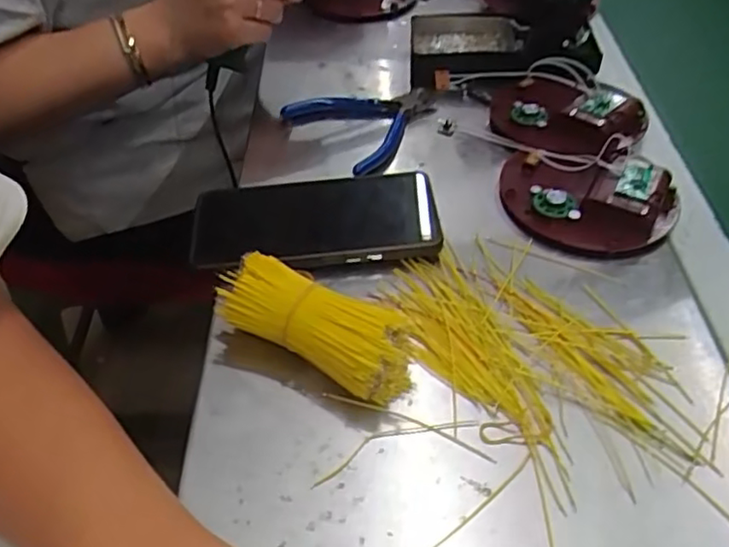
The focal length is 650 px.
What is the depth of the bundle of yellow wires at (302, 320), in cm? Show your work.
Edge pixels: (220, 275), (408, 370)
Actual span ≈ 11.8 cm
Apparent span = √((408 − 220)² + (370 − 275)²) = 211 px
Distance = focal length × actual span ÷ apparent span = 650 × 11.8 ÷ 211 = 36.4 cm
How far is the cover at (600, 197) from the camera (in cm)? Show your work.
Edge pixels: (499, 199), (679, 211)
Actual span ≈ 12.3 cm
Apparent span = √((679 − 499)² + (211 − 199)²) = 180 px
Distance = focal length × actual span ÷ apparent span = 650 × 12.3 ÷ 180 = 44.4 cm
